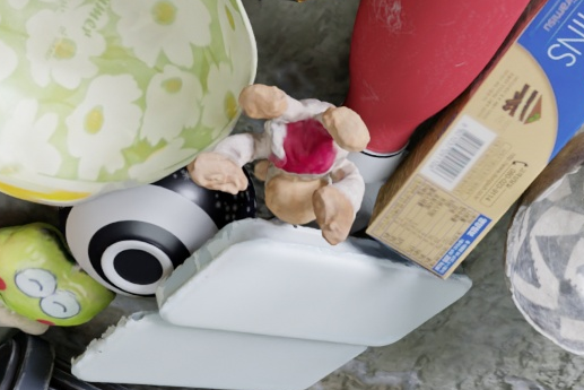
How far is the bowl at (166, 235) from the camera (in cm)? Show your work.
Opposite edges: (72, 256), (256, 197)
Real size ≈ 11.5 cm
Size in pixels = sqrt((256 - 72)^2 + (256 - 197)^2) = 193 px
Focal length ≈ 1040 px
Distance from the camera = focal length * real size / size in pixels = 1040 * 11.5 / 193 = 62.0 cm
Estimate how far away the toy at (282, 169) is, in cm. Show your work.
Opposite edges: (191, 161), (350, 232)
Real size ≈ 9.0 cm
Size in pixels = sqrt((350 - 191)^2 + (232 - 161)^2) = 174 px
Distance from the camera = focal length * real size / size in pixels = 1040 * 9.0 / 174 = 53.8 cm
